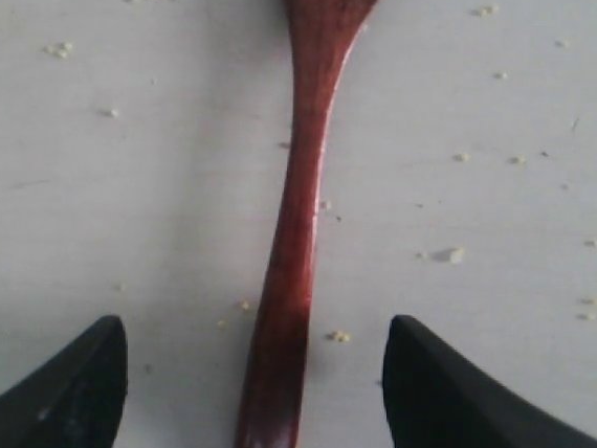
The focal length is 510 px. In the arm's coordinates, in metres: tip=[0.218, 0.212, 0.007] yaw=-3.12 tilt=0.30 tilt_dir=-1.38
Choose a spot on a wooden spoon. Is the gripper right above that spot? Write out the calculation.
Wooden spoon: pixel (326, 15)
Where the gripper would land: (257, 345)
Error right in the image ≈ 0.015 m
Error up in the image ≈ 0.079 m
Image right, in the arm's axes = (cos(yaw), sin(yaw)) = (cos(-3.12), sin(-3.12)) = (-1.000, -0.022)
Image up, in the arm's axes = (-sin(yaw), cos(yaw)) = (0.022, -1.000)
Move = error right · image right + error up · image up = 0.015 · (-1.000, -0.022) + 0.079 · (0.022, -1.000) = (-0.013, -0.079) m
New position = tip + move = (0.218, 0.212) + (-0.013, -0.079) = (0.205, 0.133) m
Length of the move = √((-0.013)² + (-0.079)²) = 0.080 m
Lined up (within 0.02 m)? 0.080 ≥ 0.02, so no
